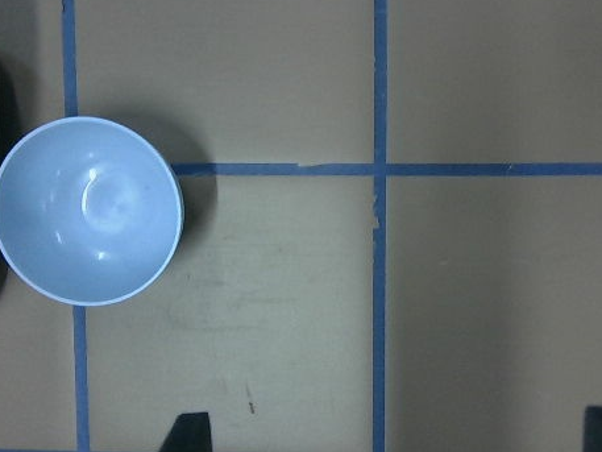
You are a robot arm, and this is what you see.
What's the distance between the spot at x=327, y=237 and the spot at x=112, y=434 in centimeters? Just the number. 23.3
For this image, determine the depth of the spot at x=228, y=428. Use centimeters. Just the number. 48.6
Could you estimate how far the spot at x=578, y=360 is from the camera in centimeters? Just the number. 44.1
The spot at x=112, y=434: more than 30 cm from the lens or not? yes
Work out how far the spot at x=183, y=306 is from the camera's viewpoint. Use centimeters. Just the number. 47.6
